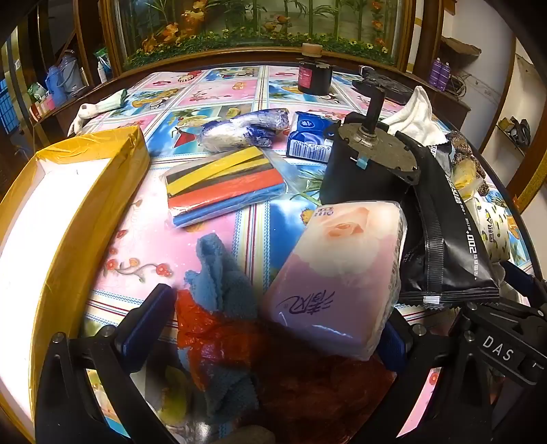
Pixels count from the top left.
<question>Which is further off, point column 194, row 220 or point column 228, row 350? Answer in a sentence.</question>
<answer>I think point column 194, row 220.</answer>
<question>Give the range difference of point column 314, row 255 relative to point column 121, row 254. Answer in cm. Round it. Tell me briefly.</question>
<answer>Something like -3cm.</answer>
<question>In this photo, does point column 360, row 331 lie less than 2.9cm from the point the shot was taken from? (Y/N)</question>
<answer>N.</answer>
